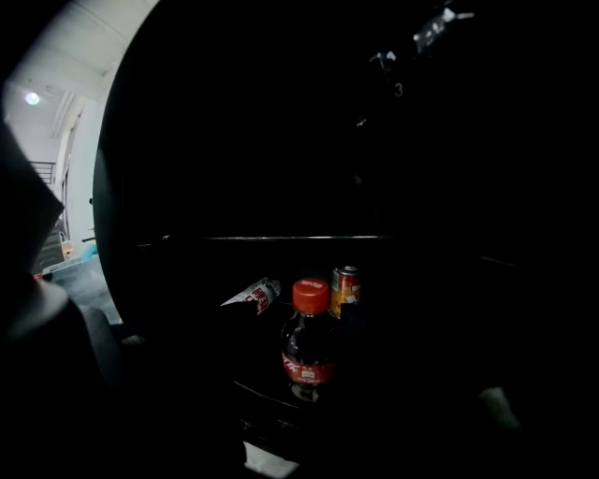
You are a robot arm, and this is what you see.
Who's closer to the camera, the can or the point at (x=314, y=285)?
It looks like the point at (x=314, y=285) is nearer.
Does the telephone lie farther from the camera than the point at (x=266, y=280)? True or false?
No telephone in view, so I can't say.
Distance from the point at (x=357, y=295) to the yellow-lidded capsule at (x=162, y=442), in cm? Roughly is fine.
The camera can't see the yellow-lidded capsule from here.
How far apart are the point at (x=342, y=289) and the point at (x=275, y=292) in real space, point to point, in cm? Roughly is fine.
They're about 17 cm apart.
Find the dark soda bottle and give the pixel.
(x=309, y=345)
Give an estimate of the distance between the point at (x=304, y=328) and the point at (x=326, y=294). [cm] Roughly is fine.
It comes to 3 cm.
